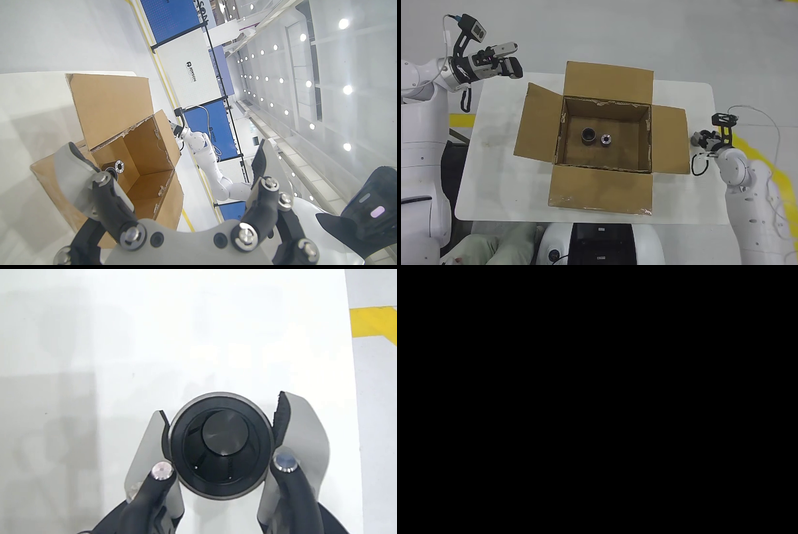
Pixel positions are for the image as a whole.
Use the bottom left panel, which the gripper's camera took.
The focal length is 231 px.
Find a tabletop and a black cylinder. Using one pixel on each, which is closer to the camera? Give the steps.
Tabletop: pixel (169, 287), depth ≈ 17.4 cm
Black cylinder: pixel (219, 451), depth ≈ 10.3 cm
Compare the depths: 10.3 < 17.4
Closer: black cylinder
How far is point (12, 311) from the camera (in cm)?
18.2
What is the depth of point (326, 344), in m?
0.166
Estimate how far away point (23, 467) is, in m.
0.184
